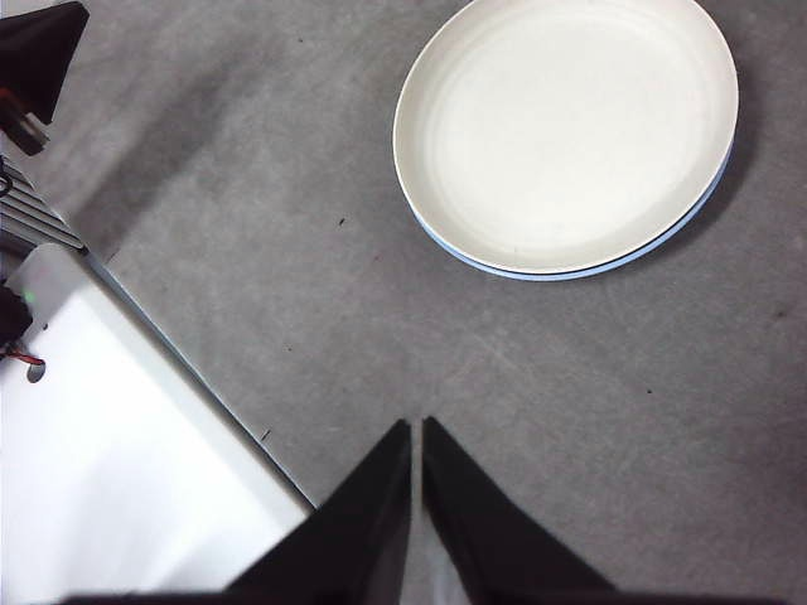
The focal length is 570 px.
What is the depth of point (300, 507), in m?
0.35
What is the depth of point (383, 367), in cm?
36.6
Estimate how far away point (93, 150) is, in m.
0.53
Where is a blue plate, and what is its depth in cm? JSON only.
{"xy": [594, 270], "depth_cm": 32.0}
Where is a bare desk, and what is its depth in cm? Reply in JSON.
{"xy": [251, 201], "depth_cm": 44.5}
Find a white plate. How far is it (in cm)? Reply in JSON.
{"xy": [565, 132], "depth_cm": 36.7}
